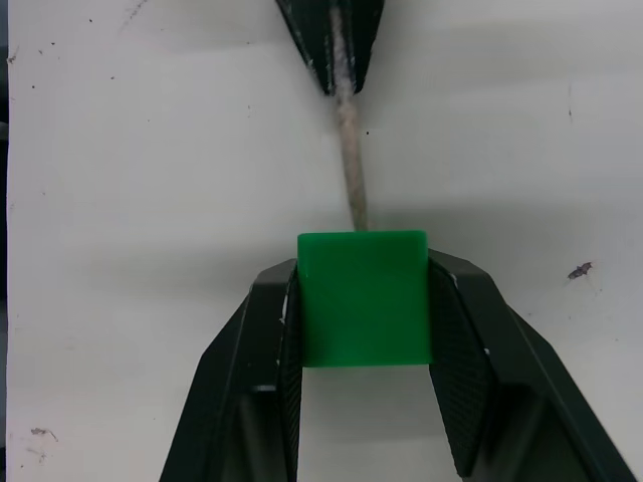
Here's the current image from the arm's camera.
- Give me the range from the camera to pixel (425, 307). Report lengths in cm.
- About 8.2 centimetres from the camera.
- Please report the distance between the lens and pixel (319, 178). Report lengths in cm.
- Looks like 10.6 centimetres.
- Pixel (287, 271) and pixel (143, 291): distance (cm)?
- approx 4.8 centimetres
- What's the depth to pixel (167, 39) (cm)?
- It's roughly 11.4 centimetres from the lens.
- What's the length of the vector from pixel (425, 307) to pixel (167, 39) (cm)?
- Roughly 10.4 centimetres.
- Along the viewing direction, how far away is pixel (41, 312) (cm)?
- The depth is 10.8 centimetres.
- How do pixel (287, 271) and pixel (143, 291) compare, which is closer to the camera?
- Pixel (287, 271) is nearer.
